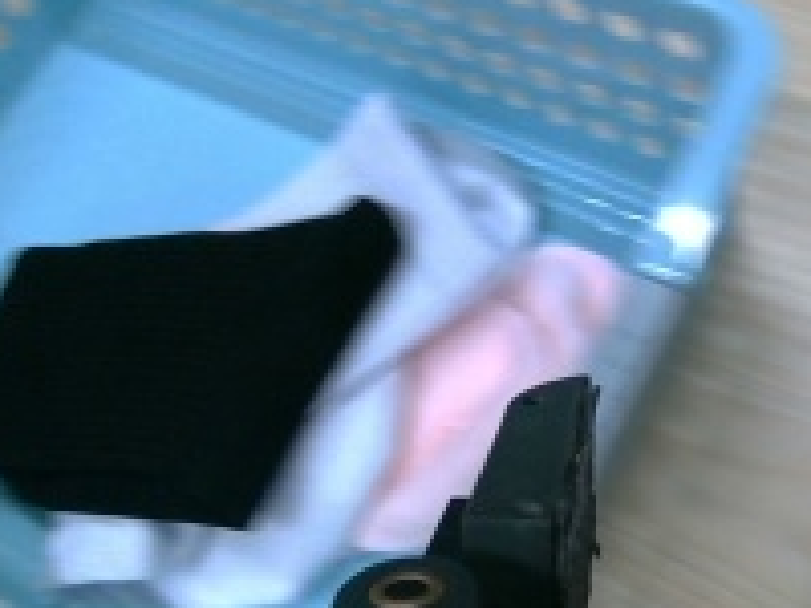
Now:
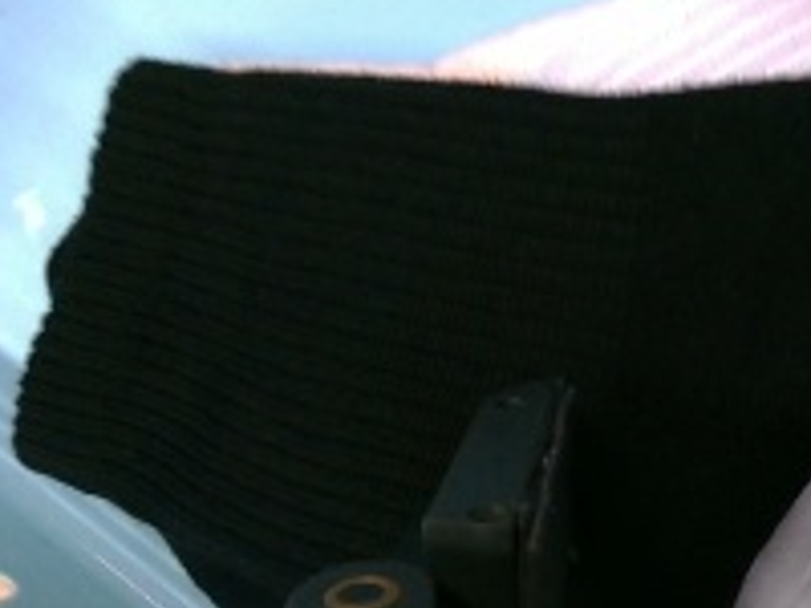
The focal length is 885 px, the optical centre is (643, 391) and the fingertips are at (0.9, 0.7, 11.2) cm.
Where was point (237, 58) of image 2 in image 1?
[79, 241]
